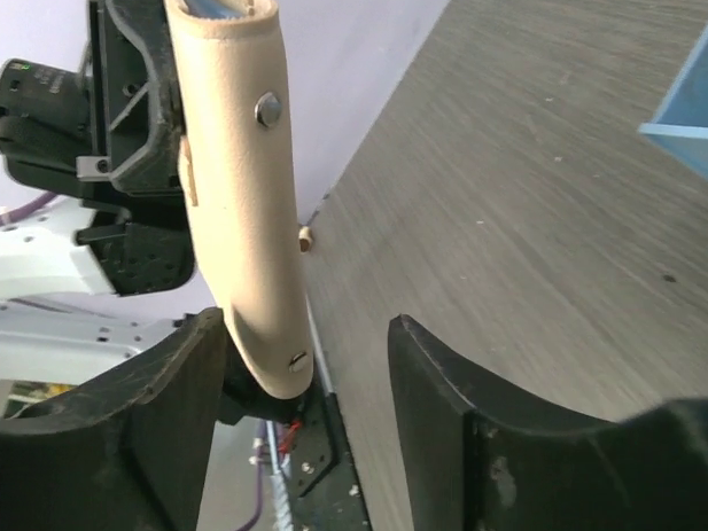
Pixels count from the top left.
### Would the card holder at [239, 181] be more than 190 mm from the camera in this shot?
No

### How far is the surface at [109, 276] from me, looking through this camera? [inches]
Close to 12.7 in.

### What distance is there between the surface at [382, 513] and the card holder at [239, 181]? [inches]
Around 13.7 in, point to point.

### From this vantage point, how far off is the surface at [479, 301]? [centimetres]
It's roughly 36.9 cm from the lens.

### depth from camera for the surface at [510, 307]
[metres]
0.343 m from the camera.

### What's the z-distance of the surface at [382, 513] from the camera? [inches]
I'd say 14.8 in.

